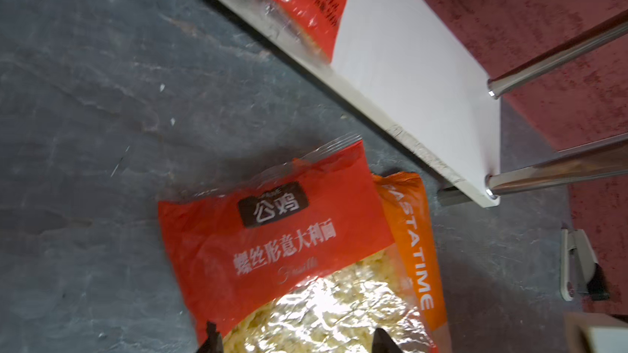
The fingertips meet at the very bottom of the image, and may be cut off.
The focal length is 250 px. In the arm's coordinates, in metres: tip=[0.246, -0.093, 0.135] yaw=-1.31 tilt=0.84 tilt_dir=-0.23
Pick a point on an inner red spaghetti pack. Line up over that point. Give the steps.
Inner red spaghetti pack: at (284, 255)
Where the gripper would land: (236, 314)
Gap right in the picture ≈ 0.029 m
Gap up in the picture ≈ 0.035 m
Picture right, in the arm's axes = (cos(yaw), sin(yaw)) = (cos(-1.31), sin(-1.31)) = (0.258, -0.966)
Picture up, in the arm's axes = (-sin(yaw), cos(yaw)) = (0.966, 0.258)
Move = gap right · picture right + gap up · picture up = 0.029 · (0.258, -0.966) + 0.035 · (0.966, 0.258) = (0.041, -0.019) m
New position = tip + move = (0.246, -0.093) + (0.041, -0.019) = (0.287, -0.112) m
Distance to move = √(0.041² + (-0.019)²) = 0.045 m
Lined up before moving (within 0.02 m)? 0.045 ≥ 0.02, so no
